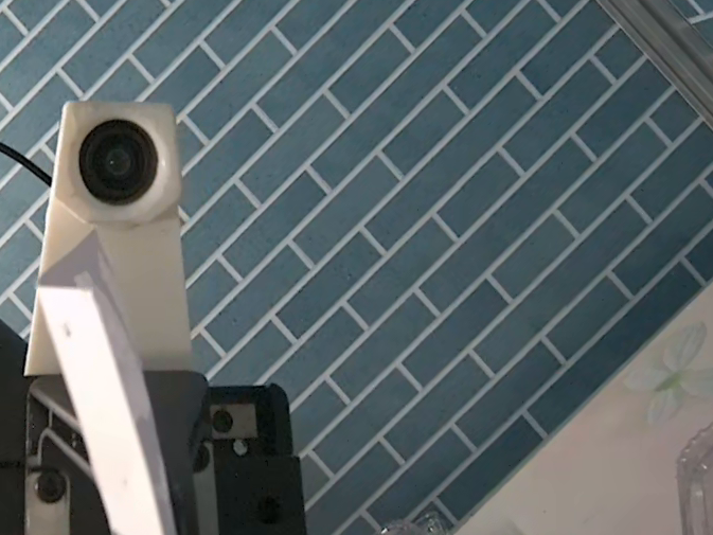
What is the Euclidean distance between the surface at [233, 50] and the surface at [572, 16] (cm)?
34.2 centimetres
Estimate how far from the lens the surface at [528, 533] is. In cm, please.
70.3 centimetres
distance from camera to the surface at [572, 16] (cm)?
80.2 centimetres
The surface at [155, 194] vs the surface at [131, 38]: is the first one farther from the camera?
no
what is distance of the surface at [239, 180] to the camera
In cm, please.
73.0 centimetres
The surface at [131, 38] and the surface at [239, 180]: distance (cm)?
17.5 centimetres
